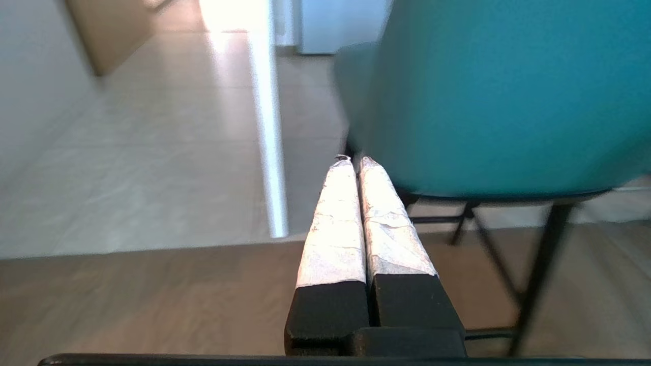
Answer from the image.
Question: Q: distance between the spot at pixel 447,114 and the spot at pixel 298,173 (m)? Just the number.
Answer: 1.055

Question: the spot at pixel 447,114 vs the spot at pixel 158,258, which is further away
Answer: spot at pixel 158,258

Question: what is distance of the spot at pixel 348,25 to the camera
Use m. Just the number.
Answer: 2.296

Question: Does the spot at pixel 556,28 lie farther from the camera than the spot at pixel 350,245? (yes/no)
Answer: Yes.

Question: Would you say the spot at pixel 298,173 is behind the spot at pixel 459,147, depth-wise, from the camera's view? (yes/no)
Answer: Yes.

